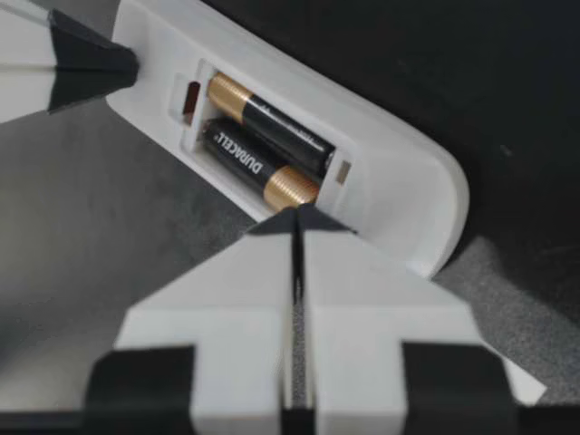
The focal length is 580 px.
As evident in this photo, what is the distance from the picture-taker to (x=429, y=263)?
16.0 cm

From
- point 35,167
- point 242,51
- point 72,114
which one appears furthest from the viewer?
point 35,167

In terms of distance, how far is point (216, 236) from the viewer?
9.11 inches

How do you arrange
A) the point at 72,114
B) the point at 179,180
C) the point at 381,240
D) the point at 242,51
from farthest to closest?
the point at 72,114 > the point at 179,180 > the point at 242,51 > the point at 381,240

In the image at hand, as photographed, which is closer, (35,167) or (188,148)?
(188,148)

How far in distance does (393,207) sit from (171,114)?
85 millimetres

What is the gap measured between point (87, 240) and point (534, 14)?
9.19 inches

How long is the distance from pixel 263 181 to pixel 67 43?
0.072 m

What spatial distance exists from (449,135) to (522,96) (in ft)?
0.071

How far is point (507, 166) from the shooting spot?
15.1 centimetres

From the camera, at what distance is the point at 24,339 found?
37.4cm

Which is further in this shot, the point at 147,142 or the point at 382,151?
the point at 147,142

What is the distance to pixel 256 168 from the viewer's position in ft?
0.590

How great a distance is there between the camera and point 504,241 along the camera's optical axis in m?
0.156

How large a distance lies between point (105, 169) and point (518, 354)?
0.196 meters

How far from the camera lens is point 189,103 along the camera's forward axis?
19.2 cm

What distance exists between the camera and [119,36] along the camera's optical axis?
201 mm

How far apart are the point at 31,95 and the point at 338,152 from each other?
0.093 metres

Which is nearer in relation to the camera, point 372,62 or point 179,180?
point 372,62

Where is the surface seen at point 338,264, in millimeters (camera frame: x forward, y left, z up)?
(85, -7, -6)

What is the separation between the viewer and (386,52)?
6.52 inches

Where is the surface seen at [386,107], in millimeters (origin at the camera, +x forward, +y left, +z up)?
(169, -29, 35)

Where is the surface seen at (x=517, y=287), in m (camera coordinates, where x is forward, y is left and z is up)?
(0.156, -0.062, -0.017)
